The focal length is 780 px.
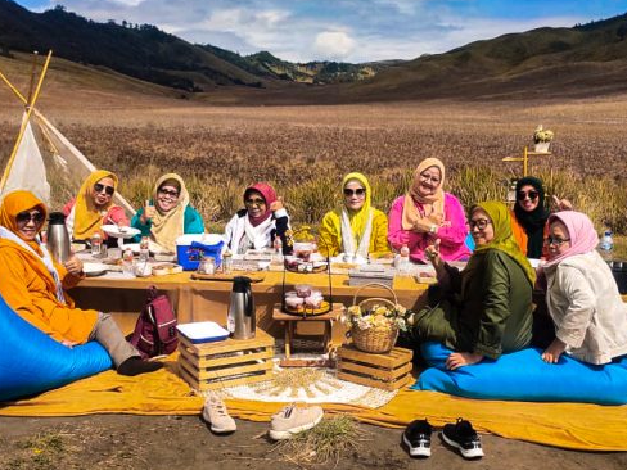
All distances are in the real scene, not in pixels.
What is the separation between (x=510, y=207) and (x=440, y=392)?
3020 millimetres

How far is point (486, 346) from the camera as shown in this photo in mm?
5116

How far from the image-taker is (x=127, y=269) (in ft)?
21.1

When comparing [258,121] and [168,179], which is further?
[258,121]

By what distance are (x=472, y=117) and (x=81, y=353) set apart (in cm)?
6356

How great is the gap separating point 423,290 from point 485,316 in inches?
34.2

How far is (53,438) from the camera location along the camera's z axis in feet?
15.3

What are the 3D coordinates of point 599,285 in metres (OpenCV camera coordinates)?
(1.83, 0.33, 4.96)

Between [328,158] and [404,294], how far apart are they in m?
18.8

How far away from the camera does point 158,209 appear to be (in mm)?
7932

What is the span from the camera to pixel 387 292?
19.6ft

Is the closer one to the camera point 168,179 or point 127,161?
point 168,179

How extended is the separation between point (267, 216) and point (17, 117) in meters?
47.0

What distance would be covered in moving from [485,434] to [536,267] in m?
1.77

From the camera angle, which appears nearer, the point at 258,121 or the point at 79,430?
the point at 79,430

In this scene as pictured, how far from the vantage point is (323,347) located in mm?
6197

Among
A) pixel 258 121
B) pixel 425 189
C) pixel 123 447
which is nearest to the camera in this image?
pixel 123 447

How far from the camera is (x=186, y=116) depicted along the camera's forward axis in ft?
214

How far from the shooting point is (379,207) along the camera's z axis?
12841 millimetres

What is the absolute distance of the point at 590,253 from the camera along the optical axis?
16.5 feet

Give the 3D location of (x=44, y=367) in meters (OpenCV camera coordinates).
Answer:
(-1.79, 0.88, 5.21)

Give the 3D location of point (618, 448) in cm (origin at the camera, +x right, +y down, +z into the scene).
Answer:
(180, 126, 454)

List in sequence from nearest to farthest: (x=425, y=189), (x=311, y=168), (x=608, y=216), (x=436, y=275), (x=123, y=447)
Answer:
(x=123, y=447)
(x=436, y=275)
(x=425, y=189)
(x=608, y=216)
(x=311, y=168)
